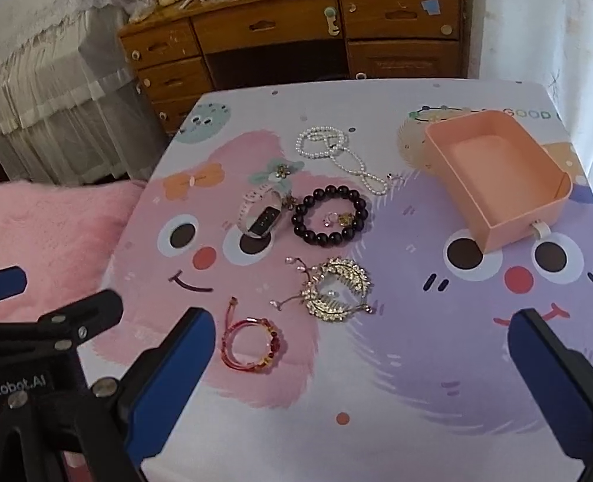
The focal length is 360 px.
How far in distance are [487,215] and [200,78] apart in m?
1.13

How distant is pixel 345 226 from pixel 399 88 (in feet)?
0.98

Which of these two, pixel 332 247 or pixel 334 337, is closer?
pixel 334 337

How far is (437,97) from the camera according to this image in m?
0.52

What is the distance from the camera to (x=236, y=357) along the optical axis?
0.36 metres

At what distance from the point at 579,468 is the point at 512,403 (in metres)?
0.10

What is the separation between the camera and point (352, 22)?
87.3cm

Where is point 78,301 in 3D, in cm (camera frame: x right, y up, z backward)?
(-10.5, -3.1, -14.8)

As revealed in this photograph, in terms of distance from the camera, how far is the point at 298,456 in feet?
0.96

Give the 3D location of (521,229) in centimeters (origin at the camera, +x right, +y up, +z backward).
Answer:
(23.8, 0.9, -33.1)

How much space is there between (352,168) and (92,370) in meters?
0.44

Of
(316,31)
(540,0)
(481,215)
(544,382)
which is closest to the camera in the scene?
(544,382)

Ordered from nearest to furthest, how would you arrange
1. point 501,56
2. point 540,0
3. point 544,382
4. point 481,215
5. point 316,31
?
1. point 544,382
2. point 481,215
3. point 540,0
4. point 501,56
5. point 316,31

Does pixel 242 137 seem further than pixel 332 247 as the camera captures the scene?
Yes

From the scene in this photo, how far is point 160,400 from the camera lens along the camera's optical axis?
8.2 cm

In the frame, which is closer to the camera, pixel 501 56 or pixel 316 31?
pixel 501 56

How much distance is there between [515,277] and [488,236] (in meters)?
0.06

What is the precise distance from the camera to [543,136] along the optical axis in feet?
1.38

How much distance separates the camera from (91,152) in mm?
1540

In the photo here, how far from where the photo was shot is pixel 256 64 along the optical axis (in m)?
1.29

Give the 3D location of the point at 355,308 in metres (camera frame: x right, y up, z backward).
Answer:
(0.058, -0.068, -0.357)

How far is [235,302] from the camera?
0.40 m

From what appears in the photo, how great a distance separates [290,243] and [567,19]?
1.555 ft
